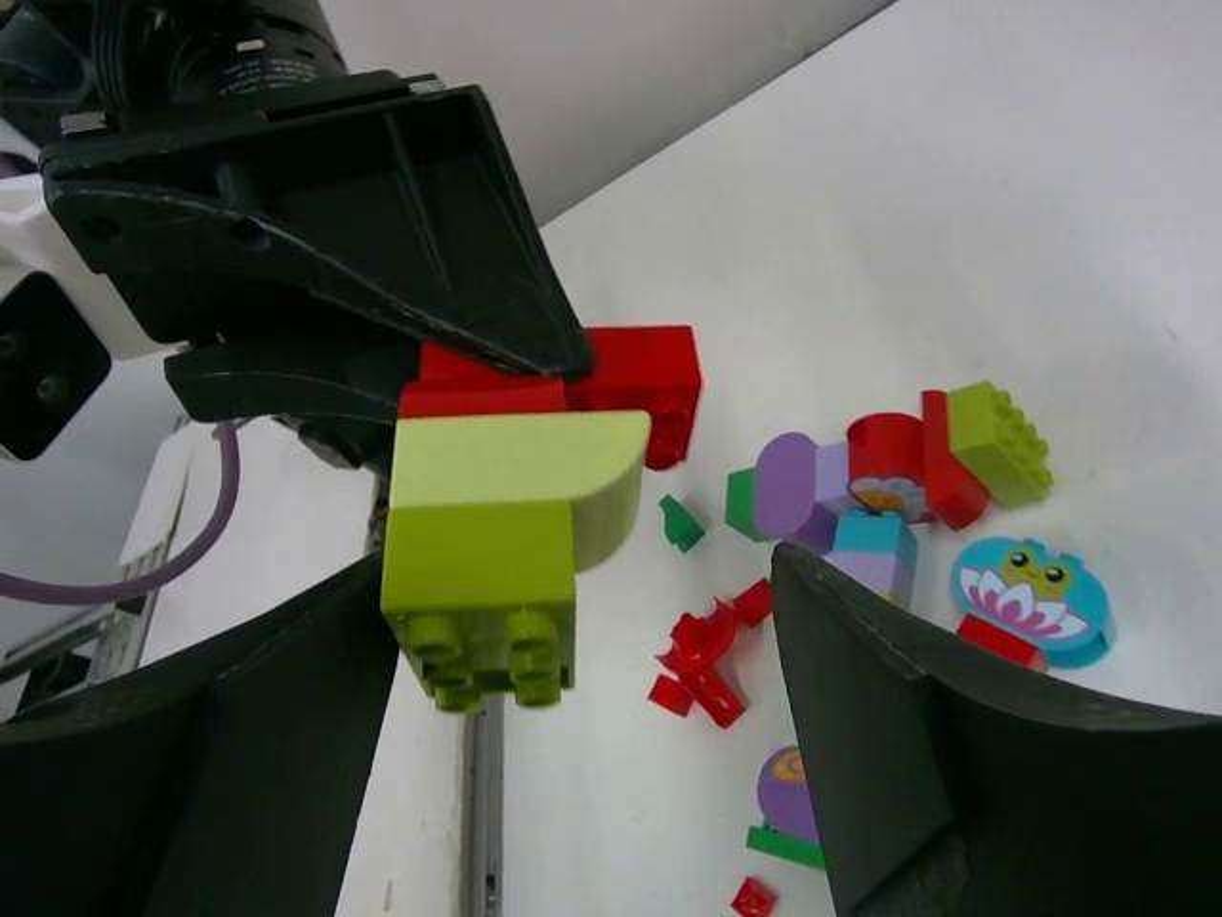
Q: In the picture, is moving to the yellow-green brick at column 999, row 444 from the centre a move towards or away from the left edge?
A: away from
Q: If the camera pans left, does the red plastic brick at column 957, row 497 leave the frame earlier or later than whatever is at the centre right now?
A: earlier
